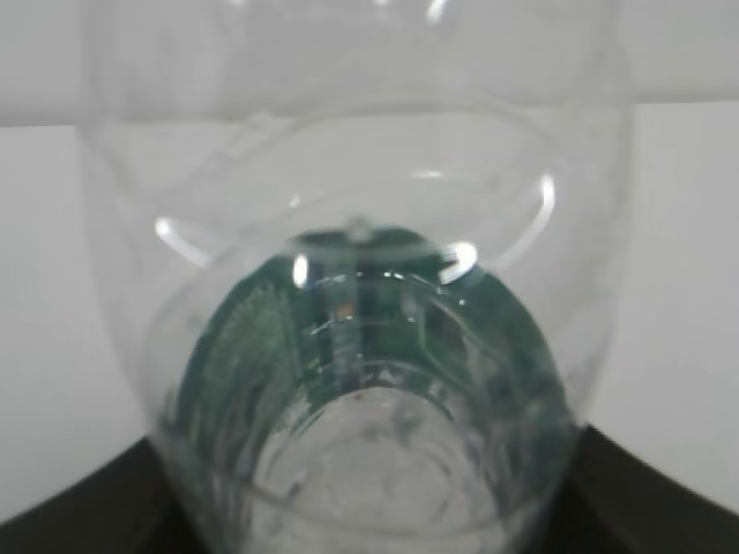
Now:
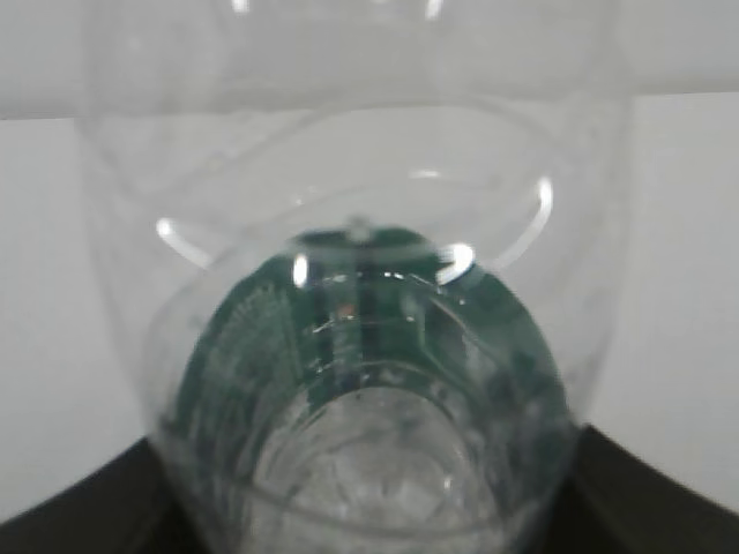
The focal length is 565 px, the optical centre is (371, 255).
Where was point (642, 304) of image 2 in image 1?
[580, 264]
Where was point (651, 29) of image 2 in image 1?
[608, 56]
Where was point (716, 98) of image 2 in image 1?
[657, 111]
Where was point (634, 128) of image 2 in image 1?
[590, 136]
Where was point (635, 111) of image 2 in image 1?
[593, 122]
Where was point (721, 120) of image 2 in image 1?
[658, 130]
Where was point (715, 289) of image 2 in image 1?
[631, 254]
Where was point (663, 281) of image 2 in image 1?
[596, 249]
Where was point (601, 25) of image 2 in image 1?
[567, 53]
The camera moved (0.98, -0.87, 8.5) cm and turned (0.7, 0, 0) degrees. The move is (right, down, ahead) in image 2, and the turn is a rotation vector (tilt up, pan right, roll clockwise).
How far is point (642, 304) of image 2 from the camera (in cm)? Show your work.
Same point in image 1: (580, 264)
Lens distortion: small
Corrected for the turn = (580, 264) rotated by (-0.7, 0, 0) degrees = (580, 271)
Parallax in x = 580 - 642 = -62 px
Pixels from centre = 580 - 371 = 209 px
Depth = (focal length * move right - pixels from centre * move ahead) / parallax = (565 * 0.98 - 209 * 8.5) / (-62) = (553.7 - 1776.5) / (-62) = -1222.8 / (-62) = 19.7 cm
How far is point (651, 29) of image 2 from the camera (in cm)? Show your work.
Same point in image 1: (608, 56)
Lens distortion: small
Corrected for the turn = (608, 56) rotated by (-0.7, 0, 0) degrees = (607, 64)
Parallax in x = 607 - 651 = -44 px
Pixels from centre = 607 - 371 = 236 px
Depth = (focal length * move right - pixels from centre * move ahead) / parallax = (565 * 0.98 - 236 * 8.5) / (-44) = (553.7 - 2006) / (-44) = -1452.3 / (-44) = 33.0 cm
